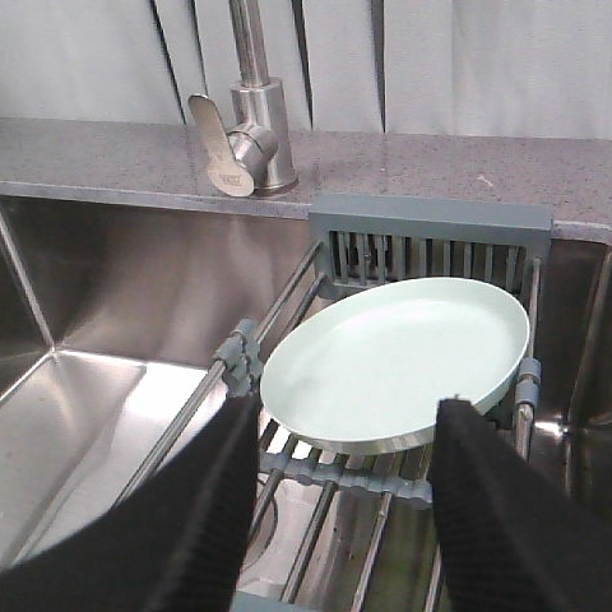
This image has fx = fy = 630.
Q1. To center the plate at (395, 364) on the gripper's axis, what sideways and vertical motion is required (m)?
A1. right: 0.036 m, down: 0.141 m

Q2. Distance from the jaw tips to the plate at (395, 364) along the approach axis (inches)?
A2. approximately 11.5 in

